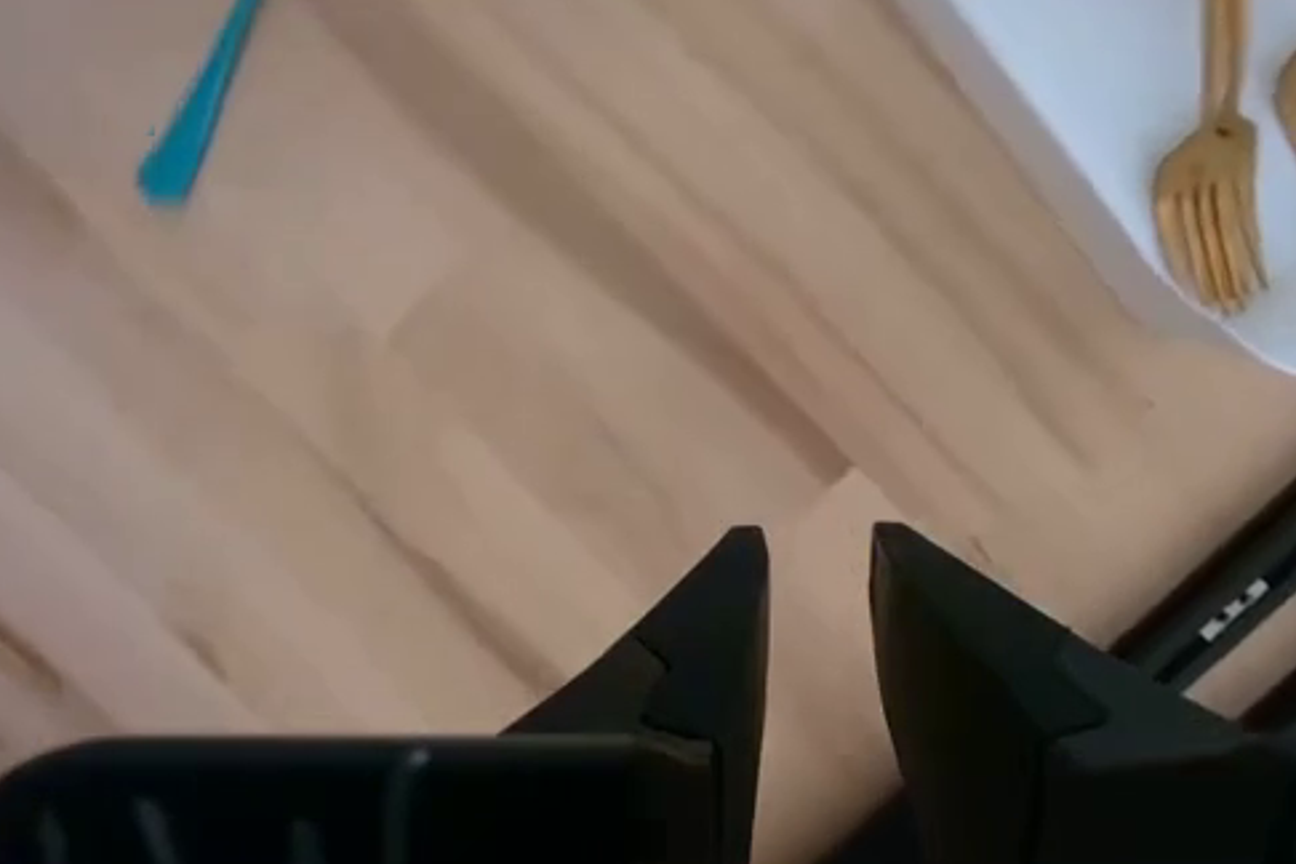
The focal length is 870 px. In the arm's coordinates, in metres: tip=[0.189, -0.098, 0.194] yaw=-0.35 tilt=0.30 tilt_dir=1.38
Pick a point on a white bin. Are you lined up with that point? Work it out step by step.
White bin: at (1052, 6)
Where the gripper would land: (802, 420)
Offset right in the picture ≈ 0.084 m
Offset up in the picture ≈ 0.143 m
Picture right, in the arm's axes = (cos(yaw), sin(yaw)) = (cos(-0.35), sin(-0.35)) = (0.939, -0.343)
Picture up, in the arm's axes = (-sin(yaw), cos(yaw)) = (0.343, 0.939)
Move = offset right × picture right + offset up × picture up = 0.084 × (0.939, -0.343) + 0.143 × (0.343, 0.939) = (0.128, 0.105) m
Target = tip + move = (0.189, -0.098) + (0.128, 0.105) = (0.317, 0.007) m
Distance to move = √(0.128² + 0.105²) = 0.166 m
Lined up (within 0.02 m)? 0.166 ≥ 0.02, so no
